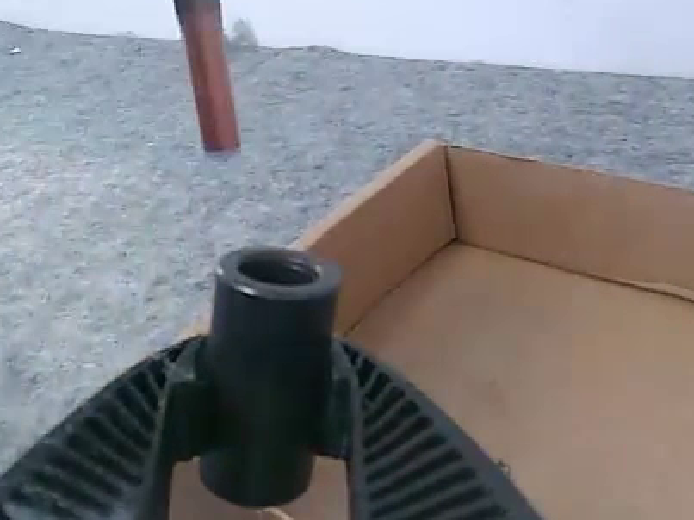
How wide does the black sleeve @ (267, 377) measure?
1.9 centimetres
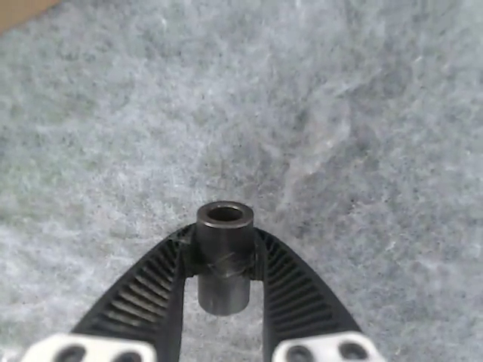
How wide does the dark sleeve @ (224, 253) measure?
2.1 centimetres
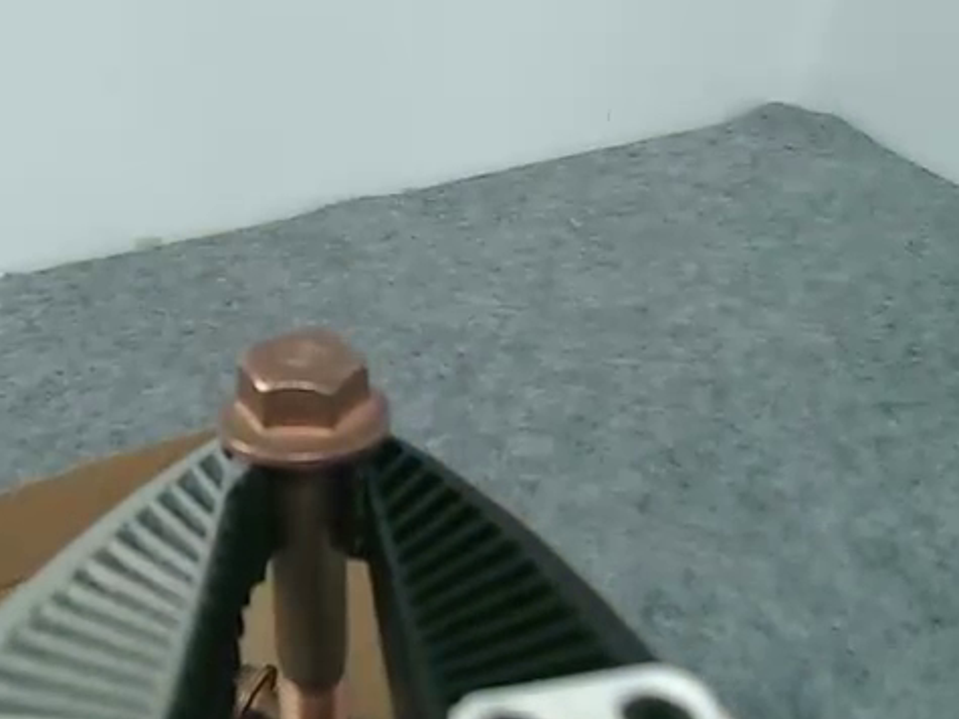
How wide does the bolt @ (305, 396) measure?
1.8 centimetres
